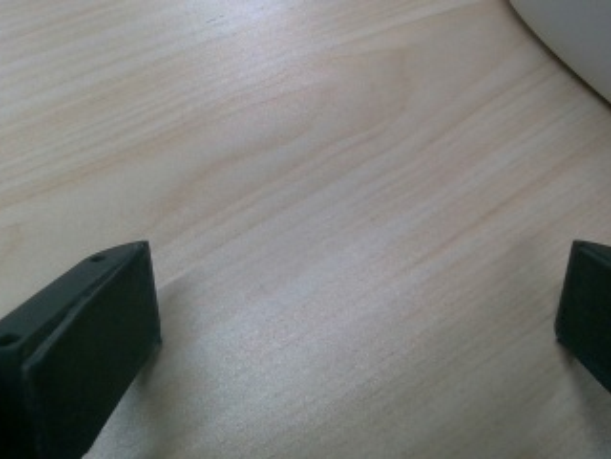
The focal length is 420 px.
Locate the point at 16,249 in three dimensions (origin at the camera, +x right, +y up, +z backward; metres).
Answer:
(-0.077, -0.005, -0.111)

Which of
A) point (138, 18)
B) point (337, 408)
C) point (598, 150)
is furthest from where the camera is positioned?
point (138, 18)

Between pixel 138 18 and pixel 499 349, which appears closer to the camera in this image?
pixel 499 349

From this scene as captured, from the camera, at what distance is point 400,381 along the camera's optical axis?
9.4cm

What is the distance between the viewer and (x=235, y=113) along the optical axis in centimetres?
13.0

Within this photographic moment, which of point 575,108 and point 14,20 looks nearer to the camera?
point 575,108

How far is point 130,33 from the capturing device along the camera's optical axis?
0.148 m

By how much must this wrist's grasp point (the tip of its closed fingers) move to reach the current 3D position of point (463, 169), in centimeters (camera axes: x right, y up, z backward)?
(3.4, 2.5, -0.6)

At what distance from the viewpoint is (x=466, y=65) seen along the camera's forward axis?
138mm

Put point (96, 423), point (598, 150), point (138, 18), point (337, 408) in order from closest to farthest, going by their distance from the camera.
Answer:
1. point (96, 423)
2. point (337, 408)
3. point (598, 150)
4. point (138, 18)

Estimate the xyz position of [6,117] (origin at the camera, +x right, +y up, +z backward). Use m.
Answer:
(-0.094, 0.035, -0.131)

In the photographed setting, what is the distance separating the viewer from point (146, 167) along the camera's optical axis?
122 millimetres

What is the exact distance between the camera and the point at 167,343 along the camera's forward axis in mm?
99

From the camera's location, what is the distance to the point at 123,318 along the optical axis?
2.96 inches

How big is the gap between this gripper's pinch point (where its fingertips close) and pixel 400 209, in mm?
19

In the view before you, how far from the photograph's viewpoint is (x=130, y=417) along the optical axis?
0.092m

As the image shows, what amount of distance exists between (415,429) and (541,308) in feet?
0.143

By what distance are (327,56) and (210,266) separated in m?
0.082

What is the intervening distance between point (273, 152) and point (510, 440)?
0.309 feet

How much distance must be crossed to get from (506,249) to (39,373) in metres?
0.104

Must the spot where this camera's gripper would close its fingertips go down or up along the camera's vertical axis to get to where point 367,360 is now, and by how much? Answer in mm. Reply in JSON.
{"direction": "down", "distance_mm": 23}

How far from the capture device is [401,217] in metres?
0.113

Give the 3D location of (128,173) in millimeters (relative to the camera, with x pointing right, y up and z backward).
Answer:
(-51, 16, -121)

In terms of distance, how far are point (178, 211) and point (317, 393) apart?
0.060 m

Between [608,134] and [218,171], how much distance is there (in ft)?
0.390

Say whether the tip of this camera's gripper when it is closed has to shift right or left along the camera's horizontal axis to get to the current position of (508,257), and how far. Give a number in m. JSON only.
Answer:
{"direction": "right", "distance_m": 0.041}
